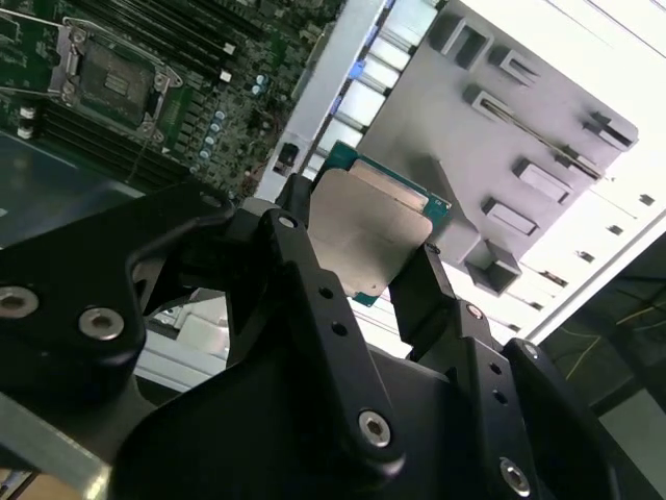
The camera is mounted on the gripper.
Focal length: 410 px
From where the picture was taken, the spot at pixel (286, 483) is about 6 cm away.
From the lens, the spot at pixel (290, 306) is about 8 cm away.
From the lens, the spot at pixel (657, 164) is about 40 cm away.
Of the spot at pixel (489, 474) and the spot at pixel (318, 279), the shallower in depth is the spot at pixel (489, 474).
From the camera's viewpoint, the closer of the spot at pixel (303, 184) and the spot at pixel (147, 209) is the spot at pixel (147, 209).
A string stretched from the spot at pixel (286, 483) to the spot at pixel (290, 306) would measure 3 cm.
